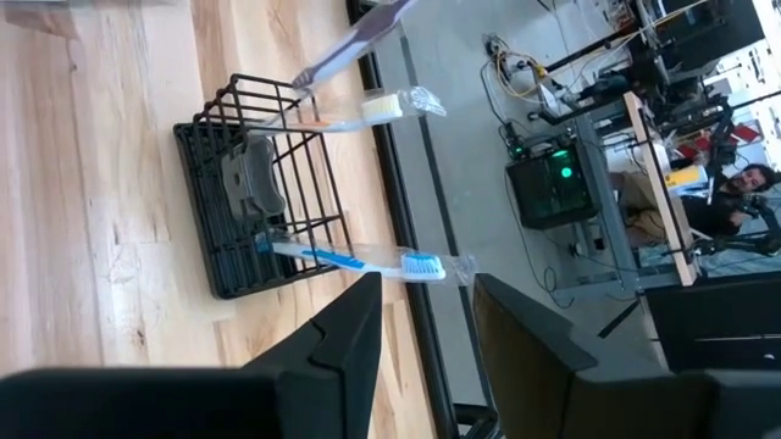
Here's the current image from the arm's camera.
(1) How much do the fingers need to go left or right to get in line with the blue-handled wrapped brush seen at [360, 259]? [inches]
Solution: left by 1.3 inches
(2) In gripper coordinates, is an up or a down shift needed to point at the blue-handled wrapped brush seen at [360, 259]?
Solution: down
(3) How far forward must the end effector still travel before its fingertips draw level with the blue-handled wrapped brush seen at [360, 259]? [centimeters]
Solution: 17.4 centimeters
